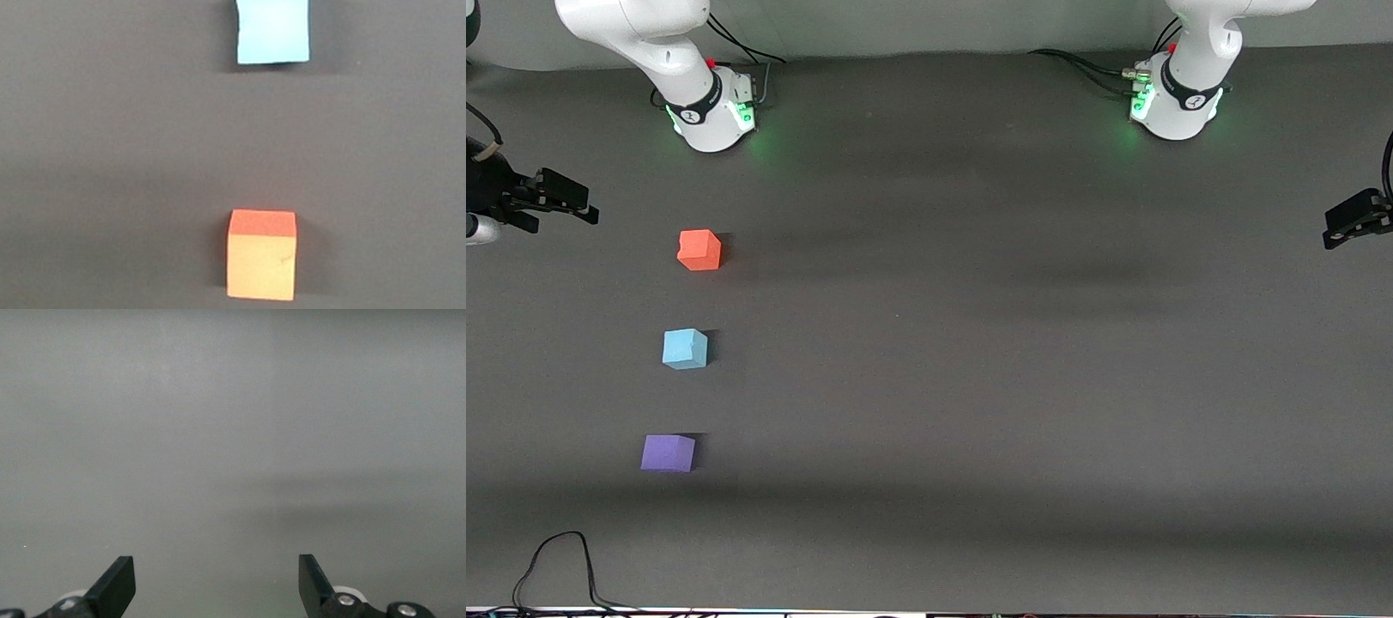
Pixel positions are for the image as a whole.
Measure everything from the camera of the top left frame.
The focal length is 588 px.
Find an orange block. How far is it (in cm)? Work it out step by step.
Position in the image: (263, 256)
Edges: (260, 298), (262, 210)
Size in the image = √((262 − 260)² + (298 − 210)²) = 88 px
Real size ≈ 8.4 cm
Depth = focal length × real size ÷ size in the image = 588 × 8.4 ÷ 88 = 56.1 cm
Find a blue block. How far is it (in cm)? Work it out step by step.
Position in the image: (273, 23)
Edges: (236, 25), (310, 24)
Size in the image = √((310 − 236)² + (25 − 24)²) = 74 px
Real size ≈ 5.9 cm
Depth = focal length × real size ÷ size in the image = 588 × 5.9 ÷ 74 = 46.9 cm
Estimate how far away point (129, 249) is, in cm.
60.6
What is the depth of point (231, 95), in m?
0.552
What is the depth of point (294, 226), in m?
0.539
